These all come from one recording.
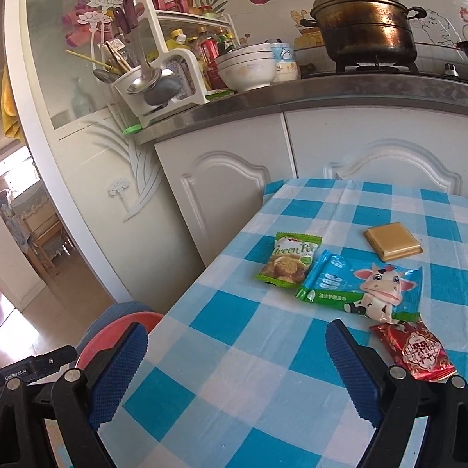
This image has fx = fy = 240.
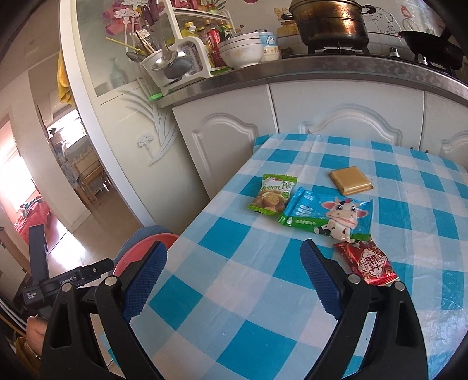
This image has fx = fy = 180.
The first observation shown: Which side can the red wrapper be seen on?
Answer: right
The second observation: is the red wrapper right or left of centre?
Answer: right
